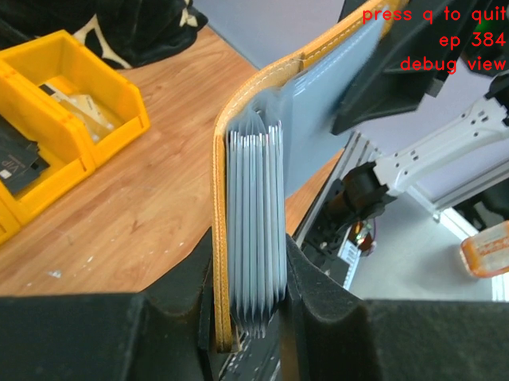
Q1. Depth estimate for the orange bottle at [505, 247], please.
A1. 75.4 cm

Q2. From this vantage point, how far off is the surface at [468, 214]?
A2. 238.0 cm

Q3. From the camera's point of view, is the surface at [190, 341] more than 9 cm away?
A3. No

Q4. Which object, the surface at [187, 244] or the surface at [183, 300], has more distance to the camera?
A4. The surface at [187, 244]

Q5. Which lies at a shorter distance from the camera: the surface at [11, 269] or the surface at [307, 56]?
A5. The surface at [307, 56]

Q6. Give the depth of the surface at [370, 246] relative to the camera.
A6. 70.1 cm

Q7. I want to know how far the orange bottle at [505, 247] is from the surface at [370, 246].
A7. 32.8 cm

